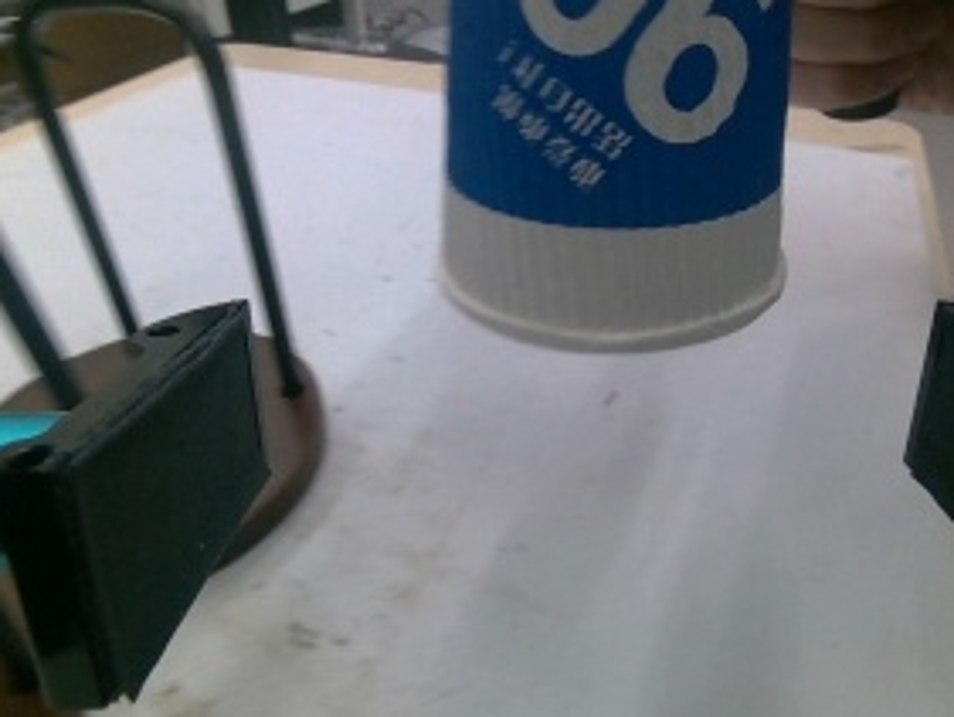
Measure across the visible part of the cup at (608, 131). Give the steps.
Real size ≈ 6.0 cm
Opposite edges: (449, 126), (782, 137)
Size in pixels = √((782 − 449)² + (137 − 126)²) = 333 px
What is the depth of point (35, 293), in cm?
30.9
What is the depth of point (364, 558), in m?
0.203
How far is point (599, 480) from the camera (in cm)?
22.7
